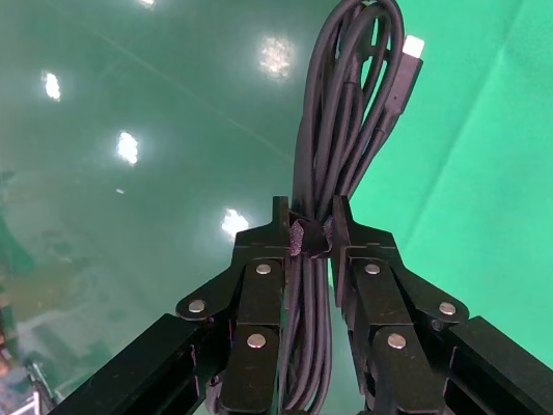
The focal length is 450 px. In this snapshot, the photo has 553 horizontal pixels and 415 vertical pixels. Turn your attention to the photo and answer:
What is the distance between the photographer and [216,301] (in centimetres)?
11.1

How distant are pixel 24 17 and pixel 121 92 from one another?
0.265 meters

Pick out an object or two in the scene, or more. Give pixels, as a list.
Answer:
- data cable [350,105]

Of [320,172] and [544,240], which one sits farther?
[544,240]

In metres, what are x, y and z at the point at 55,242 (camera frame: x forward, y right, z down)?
(0.987, -0.479, 0.075)

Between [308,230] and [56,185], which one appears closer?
[308,230]

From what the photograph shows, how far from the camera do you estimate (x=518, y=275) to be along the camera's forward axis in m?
0.369

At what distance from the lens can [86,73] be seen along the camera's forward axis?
679 mm

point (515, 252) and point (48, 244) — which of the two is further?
point (48, 244)

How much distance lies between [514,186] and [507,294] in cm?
9.6

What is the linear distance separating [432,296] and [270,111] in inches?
15.31

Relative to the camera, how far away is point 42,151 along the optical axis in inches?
34.30

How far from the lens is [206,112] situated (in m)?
0.542

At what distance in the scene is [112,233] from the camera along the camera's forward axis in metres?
0.803

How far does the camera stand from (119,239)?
2.603ft

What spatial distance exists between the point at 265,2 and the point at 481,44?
0.210 meters

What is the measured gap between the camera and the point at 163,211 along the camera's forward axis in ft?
2.212

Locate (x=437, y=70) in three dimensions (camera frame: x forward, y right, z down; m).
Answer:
(0.354, 0.128, -0.109)
